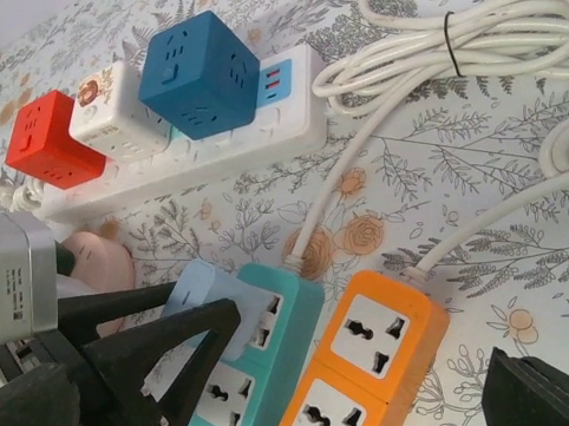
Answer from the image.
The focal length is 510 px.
- If every pixel's x is replaced by image width minus x, does the white charger then sit to the left or right of the light blue plug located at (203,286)?
- Right
- In a coordinate system for this image where y increases upward, would the light blue plug get a higher y value than the teal power strip located at (248,390)?
- Yes
- A sideways reach starts at the white charger and ends at the orange power strip located at (346,413). Which image direction is that, right or left?
- Right
- Suppose the picture is mirrored top-to-bottom. Is the orange power strip located at (346,413) then to the left or right of the light blue plug?
- Right
- Suppose one were moved onto the camera's line of sight to the other, both keeping their distances. Which of the light blue plug or the white charger would do the blocking?
- The light blue plug
